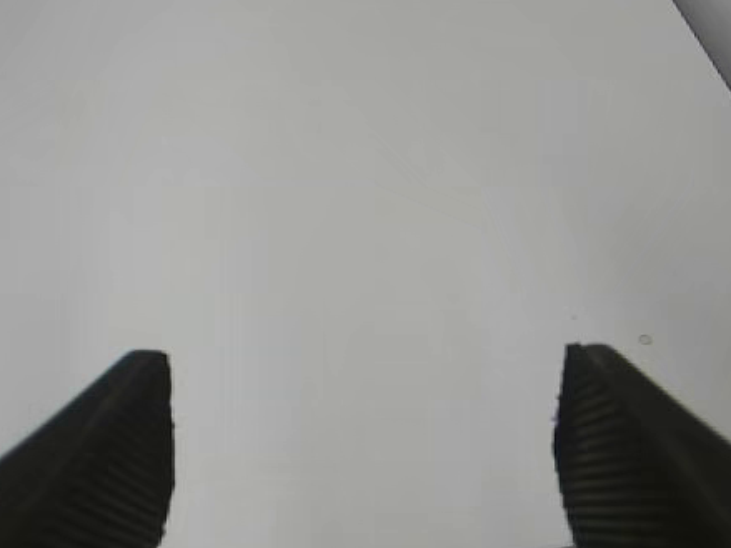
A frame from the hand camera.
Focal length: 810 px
Query: Where along the depth axis is point x=452, y=485, counting from the camera in inches?
Result: 13.8
Query: hey which is further back, point x=538, y=515 or point x=676, y=210
Result: point x=676, y=210
Query: Distance, point x=668, y=443 to point x=705, y=537 in inches?
Result: 0.6
Query: Please tell me the depth of point x=705, y=537 as seen from the camera. I need it in inches.
Result: 3.0
Query: Where along the depth axis is point x=290, y=87, counting from the camera in inches?
Result: 18.7
Query: Point x=198, y=150: more than 30 inches from the lens or not? Answer yes or no.
Result: no
